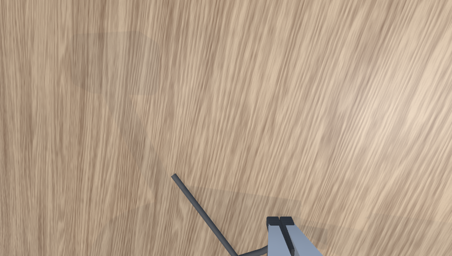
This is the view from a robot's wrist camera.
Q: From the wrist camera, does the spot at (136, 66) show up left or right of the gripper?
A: Left.
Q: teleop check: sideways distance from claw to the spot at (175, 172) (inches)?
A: 3.1 inches to the left.
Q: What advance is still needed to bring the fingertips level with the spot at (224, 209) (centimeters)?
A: 1.8 centimeters.
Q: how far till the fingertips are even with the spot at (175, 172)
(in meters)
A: 0.034 meters.
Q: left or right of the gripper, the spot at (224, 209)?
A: Left.
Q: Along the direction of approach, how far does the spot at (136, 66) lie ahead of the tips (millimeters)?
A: 51 millimeters.
